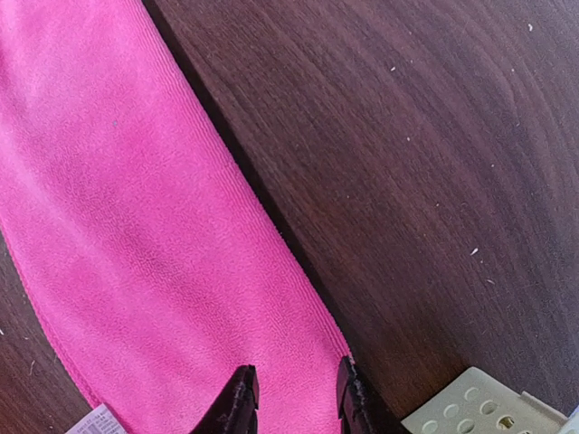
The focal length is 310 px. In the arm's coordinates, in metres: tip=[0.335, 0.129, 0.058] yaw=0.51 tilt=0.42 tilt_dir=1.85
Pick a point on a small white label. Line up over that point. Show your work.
Small white label: at (99, 420)
Going straight down, the gripper lands at: (289, 332)
Gap right in the picture ≈ -0.114 m
Gap up in the picture ≈ -0.064 m
Picture right, in the arm's axes = (cos(yaw), sin(yaw)) = (cos(0.51), sin(0.51)) = (0.873, 0.488)
Picture up, in the arm's axes = (-sin(yaw), cos(yaw)) = (-0.488, 0.873)
Move = gap right × picture right + gap up × picture up = -0.114 × (0.873, 0.488) + (-0.064) × (-0.488, 0.873) = (-0.068, -0.112) m
New position = tip + move = (0.335, 0.129) + (-0.068, -0.112) = (0.267, 0.017) m
Length of the move = √((-0.068)² + (-0.112)²) = 0.131 m
Lined up before moving (within 0.02 m)? 0.131 ≥ 0.02, so no
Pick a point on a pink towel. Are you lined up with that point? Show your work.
Pink towel: at (164, 282)
Going straight down, the gripper lands at: (289, 332)
Gap right in the picture ≈ -0.057 m
Gap up in the picture ≈ 0.025 m
Picture right, in the arm's axes = (cos(yaw), sin(yaw)) = (cos(0.51), sin(0.51)) = (0.873, 0.488)
Picture up, in the arm's axes = (-sin(yaw), cos(yaw)) = (-0.488, 0.873)
Move = gap right × picture right + gap up × picture up = -0.057 × (0.873, 0.488) + 0.025 × (-0.488, 0.873) = (-0.062, -0.006) m
New position = tip + move = (0.335, 0.129) + (-0.062, -0.006) = (0.273, 0.123) m
Length of the move = √((-0.062)² + (-0.006)²) = 0.062 m
Lined up (within 0.02 m)? 0.062 ≥ 0.02, so no
